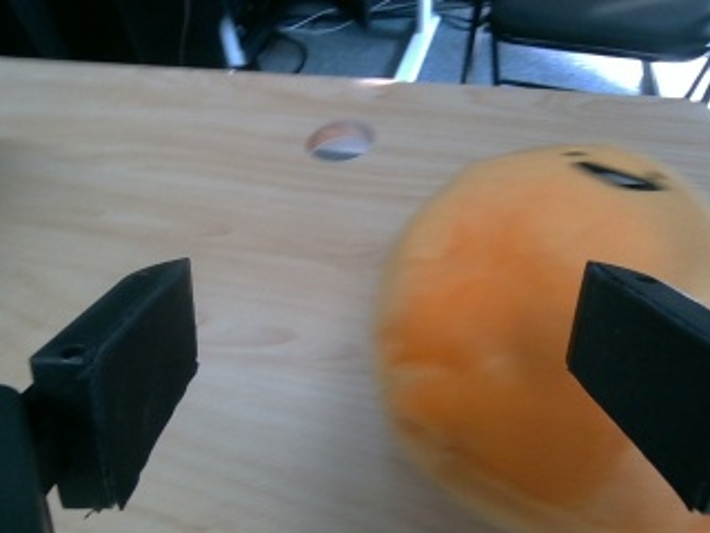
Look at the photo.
Q: Find the distance between the surface at (622,367) and the camera. (Unit: inches) Just the number.
A: 3.5
Q: In the actual world, the surface at (218,358) is how far from the surface at (453,61) in inches? Just the number.
A: 58.4
Q: Depth ordering question: the surface at (218,358) in front of the surface at (653,507) relative to the camera?
A: no
Q: Compute the depth of the surface at (380,265) in camera coordinates. (Unit: inches) Just the number.
A: 10.7
